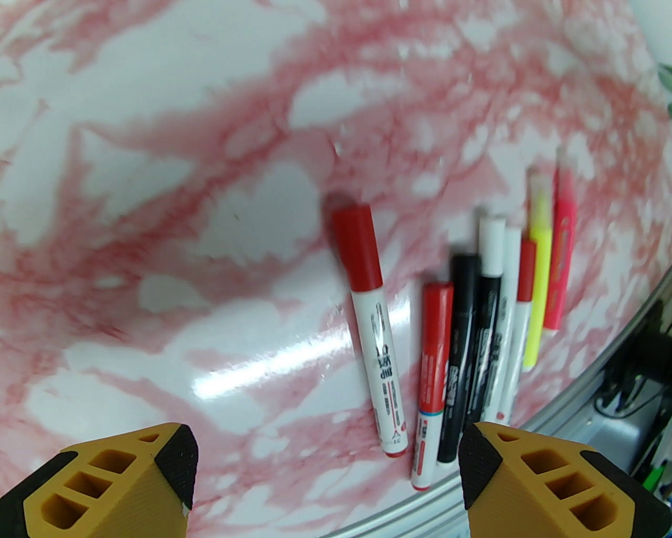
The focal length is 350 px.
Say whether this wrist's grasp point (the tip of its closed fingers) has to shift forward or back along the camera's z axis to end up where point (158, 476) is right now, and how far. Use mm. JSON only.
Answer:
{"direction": "back", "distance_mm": 25}

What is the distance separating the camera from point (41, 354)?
0.425 feet

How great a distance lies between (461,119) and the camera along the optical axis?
0.579ft

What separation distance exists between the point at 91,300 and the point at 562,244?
284mm

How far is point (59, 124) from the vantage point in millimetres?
117

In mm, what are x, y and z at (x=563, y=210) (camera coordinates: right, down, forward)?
(167, -42, 204)

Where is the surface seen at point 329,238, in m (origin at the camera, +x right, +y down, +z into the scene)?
(0.002, -0.015, 0.166)

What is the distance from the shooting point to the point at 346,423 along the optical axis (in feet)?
0.608

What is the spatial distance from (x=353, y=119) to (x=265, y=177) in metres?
0.051

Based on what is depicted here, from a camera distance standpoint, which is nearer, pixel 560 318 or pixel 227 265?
pixel 227 265

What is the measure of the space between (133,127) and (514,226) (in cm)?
21.9

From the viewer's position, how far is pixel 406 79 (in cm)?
16.3

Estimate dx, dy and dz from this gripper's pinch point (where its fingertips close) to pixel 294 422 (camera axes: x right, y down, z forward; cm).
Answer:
(-1.1, 3.5, 8.4)

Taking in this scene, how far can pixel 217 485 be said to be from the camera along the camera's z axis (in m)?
0.169

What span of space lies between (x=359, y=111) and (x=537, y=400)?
258 mm

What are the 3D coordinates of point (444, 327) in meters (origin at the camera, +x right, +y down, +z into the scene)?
(0.062, 0.030, 0.177)

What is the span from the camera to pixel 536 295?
0.200 meters

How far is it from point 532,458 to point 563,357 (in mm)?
230

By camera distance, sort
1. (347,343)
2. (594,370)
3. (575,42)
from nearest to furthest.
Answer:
(347,343), (575,42), (594,370)

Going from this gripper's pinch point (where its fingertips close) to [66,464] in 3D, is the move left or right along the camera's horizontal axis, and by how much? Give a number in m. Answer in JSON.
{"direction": "left", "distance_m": 0.058}

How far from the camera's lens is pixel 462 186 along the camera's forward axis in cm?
18.3

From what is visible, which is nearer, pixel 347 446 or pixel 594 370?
pixel 347 446

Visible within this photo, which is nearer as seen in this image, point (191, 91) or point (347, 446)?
point (191, 91)

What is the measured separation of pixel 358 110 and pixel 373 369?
12.7 centimetres

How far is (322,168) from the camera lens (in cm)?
15.9

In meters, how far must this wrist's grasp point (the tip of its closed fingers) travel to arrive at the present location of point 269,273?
0.084

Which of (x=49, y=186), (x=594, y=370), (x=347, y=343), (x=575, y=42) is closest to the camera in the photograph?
(x=49, y=186)
